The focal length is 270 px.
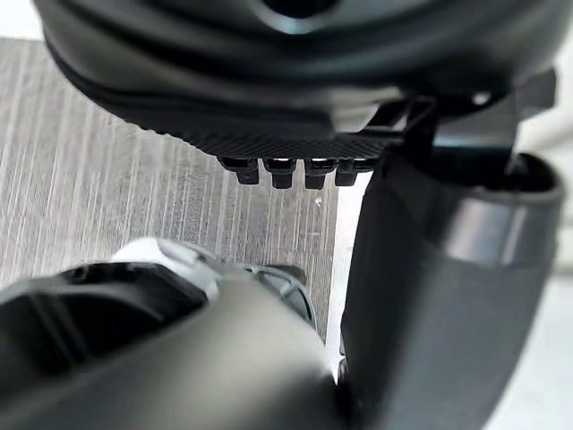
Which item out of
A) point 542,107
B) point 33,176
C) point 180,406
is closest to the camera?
point 542,107

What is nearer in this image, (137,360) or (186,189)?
(137,360)

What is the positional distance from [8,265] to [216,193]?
18.40 inches

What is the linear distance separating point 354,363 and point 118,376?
2.25 inches

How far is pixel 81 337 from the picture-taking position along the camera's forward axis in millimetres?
65

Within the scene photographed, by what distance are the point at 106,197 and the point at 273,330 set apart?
0.632 m

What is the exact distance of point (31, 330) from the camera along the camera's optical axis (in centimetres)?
6.1

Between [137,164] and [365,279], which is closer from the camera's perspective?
[365,279]

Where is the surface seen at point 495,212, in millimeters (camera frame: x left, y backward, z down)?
(-26, -36, -2)

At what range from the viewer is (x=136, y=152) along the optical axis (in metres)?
0.594

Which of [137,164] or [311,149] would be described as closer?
[311,149]

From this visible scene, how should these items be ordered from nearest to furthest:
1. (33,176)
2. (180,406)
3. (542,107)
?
(542,107), (180,406), (33,176)

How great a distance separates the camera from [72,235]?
22.45 inches

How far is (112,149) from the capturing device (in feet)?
1.929

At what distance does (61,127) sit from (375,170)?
2.568 ft

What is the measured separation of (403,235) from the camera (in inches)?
1.93

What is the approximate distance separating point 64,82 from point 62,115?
78 millimetres

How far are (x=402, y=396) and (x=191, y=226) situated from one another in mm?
604

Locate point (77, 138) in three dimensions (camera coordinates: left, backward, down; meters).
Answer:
(0.492, -0.583, -0.200)

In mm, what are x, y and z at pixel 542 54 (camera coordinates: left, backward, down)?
(-33, -36, -24)

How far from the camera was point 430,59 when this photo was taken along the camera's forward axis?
39 millimetres

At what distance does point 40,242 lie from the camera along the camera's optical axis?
1.854ft

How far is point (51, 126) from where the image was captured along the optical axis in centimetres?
58.3
